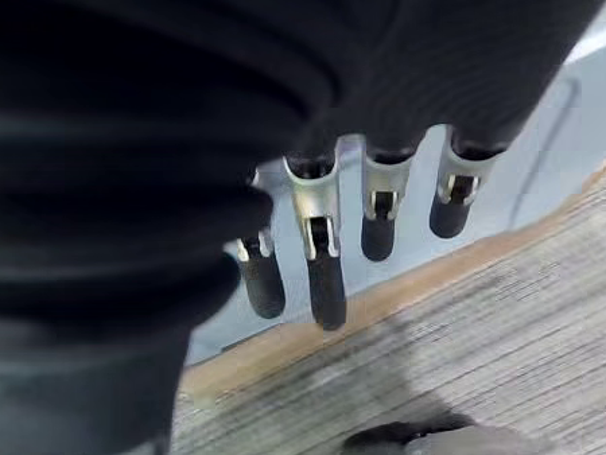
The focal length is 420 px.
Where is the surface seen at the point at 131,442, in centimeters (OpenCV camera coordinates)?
(-3.4, 4.2, 8.0)

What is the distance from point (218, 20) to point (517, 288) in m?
0.609

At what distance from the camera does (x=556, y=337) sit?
21.49 inches

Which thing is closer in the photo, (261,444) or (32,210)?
(32,210)

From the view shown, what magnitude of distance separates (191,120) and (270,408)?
0.570 metres

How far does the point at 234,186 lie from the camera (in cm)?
7.2

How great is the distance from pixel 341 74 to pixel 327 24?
0.51 inches

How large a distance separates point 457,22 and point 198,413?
1.982 feet

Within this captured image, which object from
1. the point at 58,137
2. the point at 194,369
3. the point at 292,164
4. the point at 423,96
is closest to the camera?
the point at 58,137

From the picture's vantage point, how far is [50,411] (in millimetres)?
63

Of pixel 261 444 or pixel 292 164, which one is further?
pixel 261 444

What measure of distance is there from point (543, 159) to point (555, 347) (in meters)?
0.372

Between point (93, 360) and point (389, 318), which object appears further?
point (389, 318)

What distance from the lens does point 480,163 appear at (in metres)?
0.153

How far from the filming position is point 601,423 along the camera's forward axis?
0.504m

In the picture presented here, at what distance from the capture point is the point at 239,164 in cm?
7.2

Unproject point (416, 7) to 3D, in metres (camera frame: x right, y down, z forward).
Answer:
(0.019, -0.037, 0.077)

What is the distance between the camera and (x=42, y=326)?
0.192 feet

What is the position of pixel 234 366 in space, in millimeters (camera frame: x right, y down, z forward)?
(-81, 167, 491)

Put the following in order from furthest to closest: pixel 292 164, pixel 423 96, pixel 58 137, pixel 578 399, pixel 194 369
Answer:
pixel 578 399, pixel 194 369, pixel 292 164, pixel 423 96, pixel 58 137

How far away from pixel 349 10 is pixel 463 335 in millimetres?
570

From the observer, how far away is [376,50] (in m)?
0.084

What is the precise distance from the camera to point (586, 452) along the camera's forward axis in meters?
0.497
